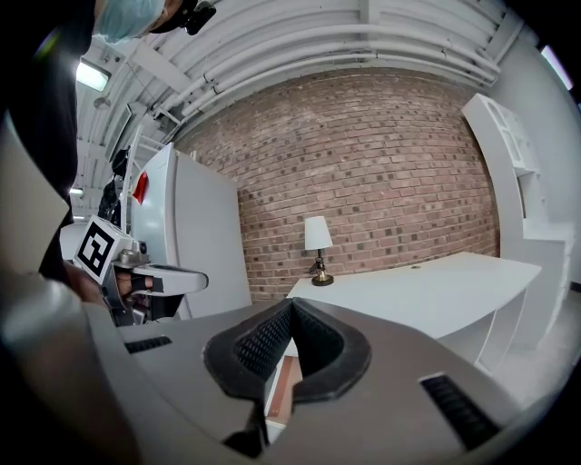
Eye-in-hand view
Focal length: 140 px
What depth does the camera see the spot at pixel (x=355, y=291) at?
60 cm.
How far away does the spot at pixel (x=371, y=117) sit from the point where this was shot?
79 cm.
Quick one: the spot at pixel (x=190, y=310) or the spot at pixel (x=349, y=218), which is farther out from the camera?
The spot at pixel (x=349, y=218).
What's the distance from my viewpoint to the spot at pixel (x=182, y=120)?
111 cm.
